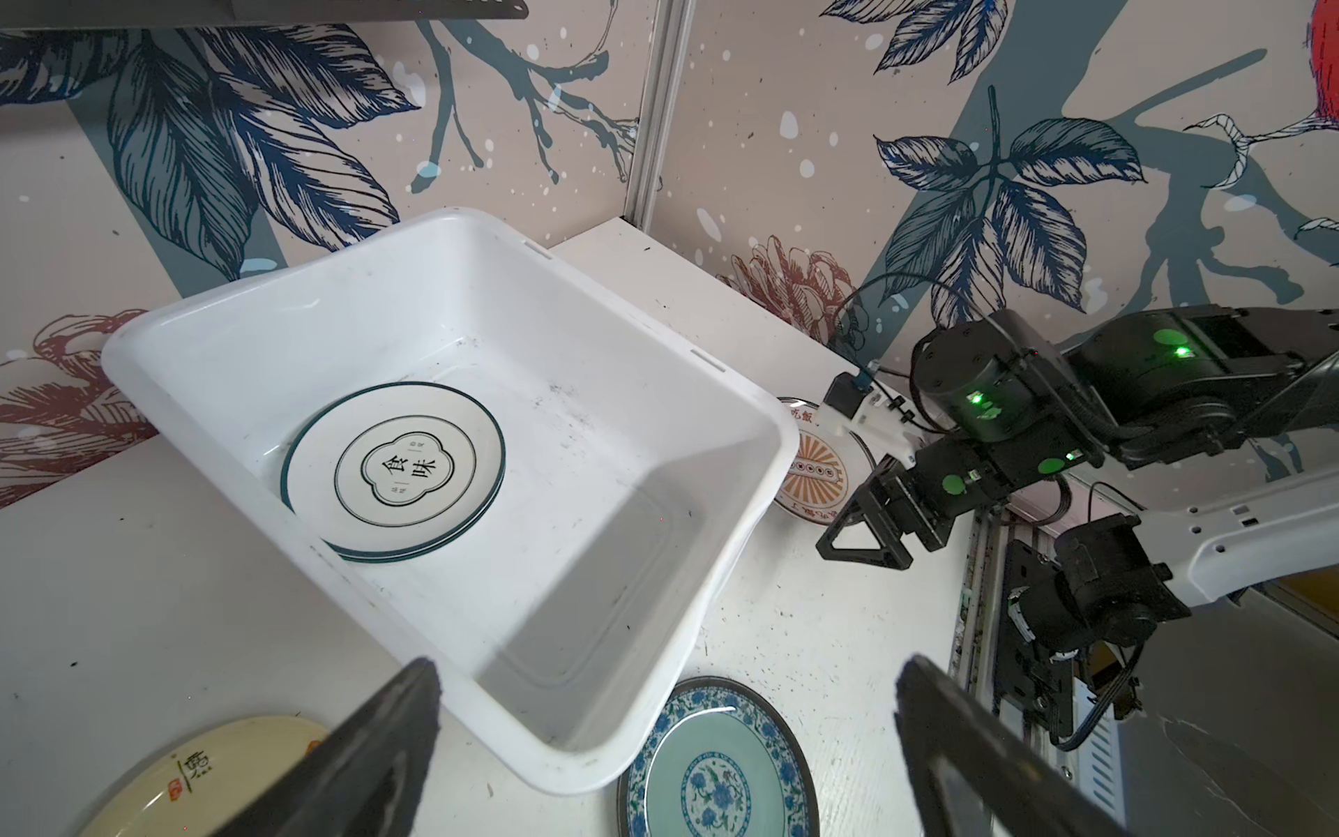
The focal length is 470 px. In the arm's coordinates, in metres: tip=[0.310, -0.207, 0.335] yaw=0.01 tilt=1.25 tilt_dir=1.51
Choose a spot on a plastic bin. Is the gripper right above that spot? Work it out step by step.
Plastic bin: at (616, 507)
Going straight down, the gripper lands: below the image
Gap right in the image ≈ 0.019 m
Gap up in the image ≈ 0.243 m
Image right, in the arm's axes = (cos(yaw), sin(yaw)) = (cos(0.01), sin(0.01)) = (1.000, 0.010)
Image up, in the arm's axes = (-sin(yaw), cos(yaw)) = (-0.010, 1.000)
Move = gap right × image right + gap up × image up = 0.019 × (1.000, 0.010) + 0.243 × (-0.010, 1.000) = (0.017, 0.243) m
Goal = tip + move = (0.310, -0.207) + (0.017, 0.243) = (0.327, 0.036) m
Distance to move = √(0.017² + 0.243²) = 0.244 m
Lined up (within 0.02 m)? 0.244 ≥ 0.02, so no
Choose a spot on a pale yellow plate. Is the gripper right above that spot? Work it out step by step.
Pale yellow plate: at (202, 783)
Going straight down, the gripper lands: below the image
Gap right in the image ≈ -0.225 m
Gap up in the image ≈ 0.023 m
Image right, in the arm's axes = (cos(yaw), sin(yaw)) = (cos(0.01), sin(0.01)) = (1.000, 0.010)
Image up, in the arm's axes = (-sin(yaw), cos(yaw)) = (-0.010, 1.000)
Move = gap right × image right + gap up × image up = -0.225 × (1.000, 0.010) + 0.023 × (-0.010, 1.000) = (-0.225, 0.021) m
Goal = tip + move = (0.310, -0.207) + (-0.225, 0.021) = (0.085, -0.186) m
Distance to move = √((-0.225)² + 0.021²) = 0.226 m
Lined up (within 0.02 m)? 0.226 ≥ 0.02, so no
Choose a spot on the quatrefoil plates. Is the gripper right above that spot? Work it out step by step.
Quatrefoil plates: at (396, 471)
Going straight down, the gripper lands: below the image
Gap right in the image ≈ -0.189 m
Gap up in the image ≈ 0.241 m
Image right, in the arm's axes = (cos(yaw), sin(yaw)) = (cos(0.01), sin(0.01)) = (1.000, 0.010)
Image up, in the arm's axes = (-sin(yaw), cos(yaw)) = (-0.010, 1.000)
Move = gap right × image right + gap up × image up = -0.189 × (1.000, 0.010) + 0.241 × (-0.010, 1.000) = (-0.191, 0.239) m
Goal = tip + move = (0.310, -0.207) + (-0.191, 0.239) = (0.119, 0.032) m
Distance to move = √((-0.191)² + 0.239²) = 0.306 m
Lined up (within 0.02 m)? 0.306 ≥ 0.02, so no
